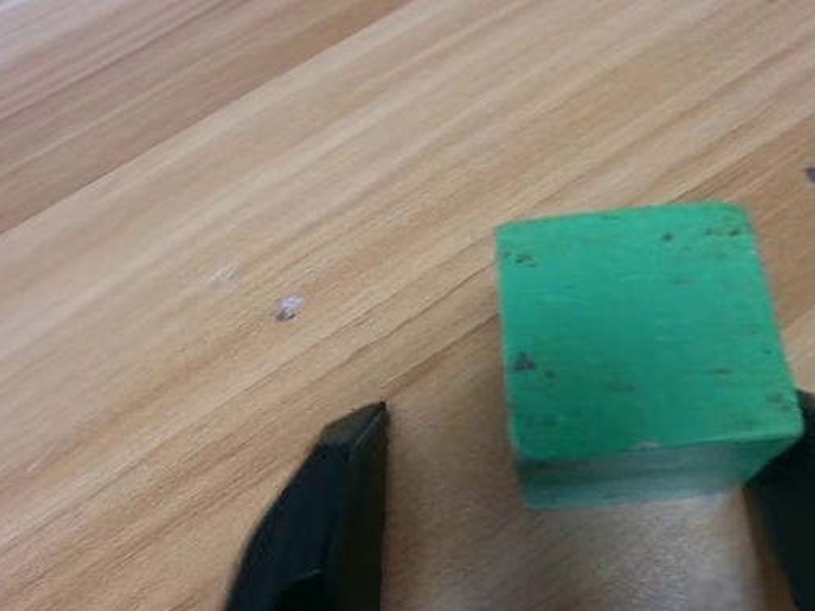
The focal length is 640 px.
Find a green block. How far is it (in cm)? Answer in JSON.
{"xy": [648, 384], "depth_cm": 8.7}
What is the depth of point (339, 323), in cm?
14.2
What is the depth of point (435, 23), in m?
0.17
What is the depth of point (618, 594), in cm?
11.5
